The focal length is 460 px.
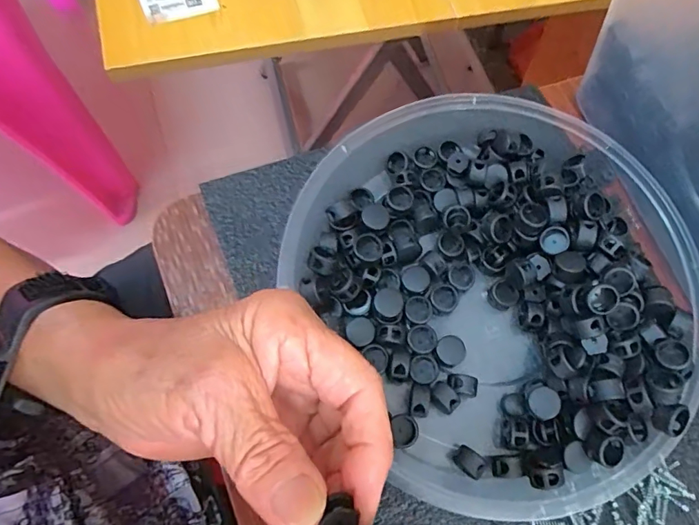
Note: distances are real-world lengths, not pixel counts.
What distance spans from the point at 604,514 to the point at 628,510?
1.3 centimetres

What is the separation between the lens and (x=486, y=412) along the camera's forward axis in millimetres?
255

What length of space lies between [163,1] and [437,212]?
12.64 inches

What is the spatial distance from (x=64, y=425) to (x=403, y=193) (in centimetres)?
24.6

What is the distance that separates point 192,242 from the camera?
0.982 ft

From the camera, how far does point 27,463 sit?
0.250 m

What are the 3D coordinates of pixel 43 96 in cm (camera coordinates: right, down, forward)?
(-41.4, -22.8, 70.3)

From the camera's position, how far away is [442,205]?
288 millimetres

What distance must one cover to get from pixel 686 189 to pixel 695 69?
0.210 feet

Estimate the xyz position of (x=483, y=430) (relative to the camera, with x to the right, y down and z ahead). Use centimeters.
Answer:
(7.7, 9.6, 25.2)

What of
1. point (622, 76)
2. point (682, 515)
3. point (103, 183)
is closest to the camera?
point (682, 515)

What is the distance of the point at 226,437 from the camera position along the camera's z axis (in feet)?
0.510

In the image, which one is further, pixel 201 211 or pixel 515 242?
pixel 201 211

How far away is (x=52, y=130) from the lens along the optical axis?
2.398ft

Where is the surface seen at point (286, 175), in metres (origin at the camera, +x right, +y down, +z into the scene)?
(-0.039, -0.056, 0.306)

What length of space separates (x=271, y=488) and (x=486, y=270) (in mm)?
178

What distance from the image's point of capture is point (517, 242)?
0.264 metres

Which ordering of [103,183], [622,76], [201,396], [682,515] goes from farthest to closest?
[103,183] > [622,76] > [682,515] > [201,396]

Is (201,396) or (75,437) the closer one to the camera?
(201,396)

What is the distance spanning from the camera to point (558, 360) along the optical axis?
0.232m

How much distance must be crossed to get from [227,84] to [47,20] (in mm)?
332

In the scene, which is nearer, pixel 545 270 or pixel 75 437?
pixel 545 270

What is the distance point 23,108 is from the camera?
0.686 metres
